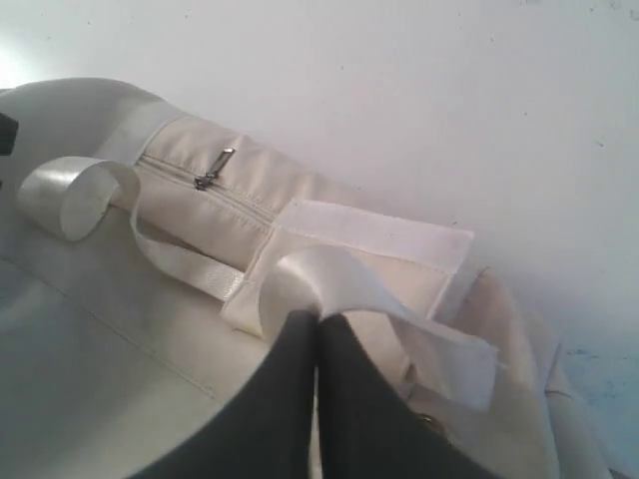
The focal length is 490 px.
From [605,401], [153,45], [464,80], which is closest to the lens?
[605,401]

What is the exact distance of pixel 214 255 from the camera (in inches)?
12.34

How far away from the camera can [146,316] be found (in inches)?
12.19

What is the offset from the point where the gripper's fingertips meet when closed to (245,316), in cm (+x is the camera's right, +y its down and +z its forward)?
(-4.1, 2.4, 15.9)

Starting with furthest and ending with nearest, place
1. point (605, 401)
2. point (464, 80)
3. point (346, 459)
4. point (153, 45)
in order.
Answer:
point (153, 45) > point (464, 80) > point (605, 401) > point (346, 459)

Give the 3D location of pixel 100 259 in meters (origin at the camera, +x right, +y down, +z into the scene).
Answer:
(-0.144, 0.027, 0.329)

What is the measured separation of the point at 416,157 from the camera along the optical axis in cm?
35.7

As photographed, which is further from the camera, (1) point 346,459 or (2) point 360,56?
(2) point 360,56

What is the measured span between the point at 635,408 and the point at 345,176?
227 mm

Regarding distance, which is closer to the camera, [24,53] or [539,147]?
[539,147]

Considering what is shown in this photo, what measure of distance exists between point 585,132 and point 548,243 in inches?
3.11

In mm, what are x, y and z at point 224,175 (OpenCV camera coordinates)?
(-63, -29, 329)

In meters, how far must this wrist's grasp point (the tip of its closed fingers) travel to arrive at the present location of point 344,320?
0.01

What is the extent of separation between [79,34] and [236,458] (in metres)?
0.58

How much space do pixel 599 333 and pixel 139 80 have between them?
1.439ft

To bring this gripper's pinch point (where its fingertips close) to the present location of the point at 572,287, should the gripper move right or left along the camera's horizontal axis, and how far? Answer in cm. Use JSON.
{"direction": "right", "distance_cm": 15.3}

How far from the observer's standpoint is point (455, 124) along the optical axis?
1.161ft

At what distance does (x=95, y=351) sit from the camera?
30.7 centimetres

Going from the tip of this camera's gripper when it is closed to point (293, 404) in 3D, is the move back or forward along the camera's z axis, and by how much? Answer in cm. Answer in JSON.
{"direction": "back", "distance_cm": 4.2}

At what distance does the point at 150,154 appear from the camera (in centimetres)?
34.2

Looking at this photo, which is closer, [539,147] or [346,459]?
[346,459]

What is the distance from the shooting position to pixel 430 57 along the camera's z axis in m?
0.38

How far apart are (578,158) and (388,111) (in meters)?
0.13

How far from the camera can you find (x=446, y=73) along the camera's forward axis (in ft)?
1.21

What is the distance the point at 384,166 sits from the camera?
0.36 metres

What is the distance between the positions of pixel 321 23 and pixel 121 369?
31.3 centimetres

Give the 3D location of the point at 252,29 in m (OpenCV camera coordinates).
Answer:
(-0.060, -0.173, 0.451)
